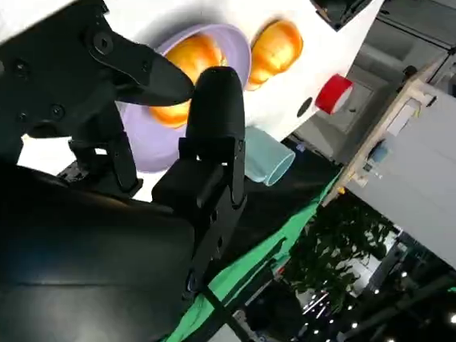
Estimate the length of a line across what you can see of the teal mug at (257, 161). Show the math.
Physical size ≈ 8.3 cm
Edge pixels: (247, 177), (273, 139)
Size in pixels = √((273 - 247)² + (177 - 139)²) = 46 px
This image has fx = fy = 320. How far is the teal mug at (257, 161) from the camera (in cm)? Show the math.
Depth = focal length × physical size / size in pixels = 320 × 8.3 / 46 = 57.7 cm
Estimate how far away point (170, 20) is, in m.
0.294
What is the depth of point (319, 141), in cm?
229.0
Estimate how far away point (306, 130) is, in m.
2.341
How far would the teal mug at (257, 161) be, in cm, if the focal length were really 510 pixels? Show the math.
Depth = focal length × physical size / size in pixels = 510 × 8.3 / 46 = 92.0 cm
